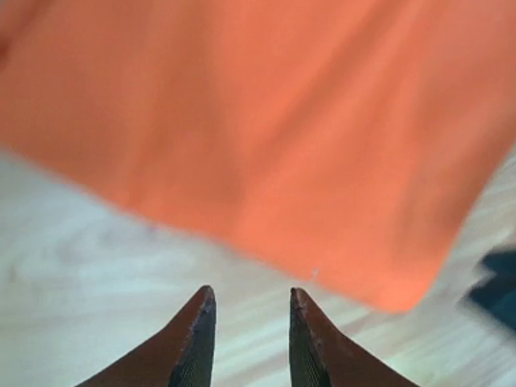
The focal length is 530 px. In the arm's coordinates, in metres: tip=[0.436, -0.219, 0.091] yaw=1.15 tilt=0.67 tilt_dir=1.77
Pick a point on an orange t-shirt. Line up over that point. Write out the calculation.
Orange t-shirt: at (273, 93)
Spot straight below the gripper: (170, 227)
Gap right in the picture ≈ 0.040 m
Gap up in the picture ≈ 0.044 m
Picture right, in the arm's axes = (cos(yaw), sin(yaw)) = (cos(1.15), sin(1.15)) = (0.408, 0.913)
Picture up, in the arm's axes = (-sin(yaw), cos(yaw)) = (-0.913, 0.408)
Move = gap right × picture right + gap up × picture up = 0.040 × (0.408, 0.913) + 0.044 × (-0.913, 0.408) = (-0.024, 0.054) m
Goal = tip + move = (0.436, -0.219) + (-0.024, 0.054) = (0.412, -0.165) m
Length of the move = √((-0.024)² + 0.054²) = 0.059 m
Lined up before moving (within 0.02 m)? 0.059 ≥ 0.02, so no
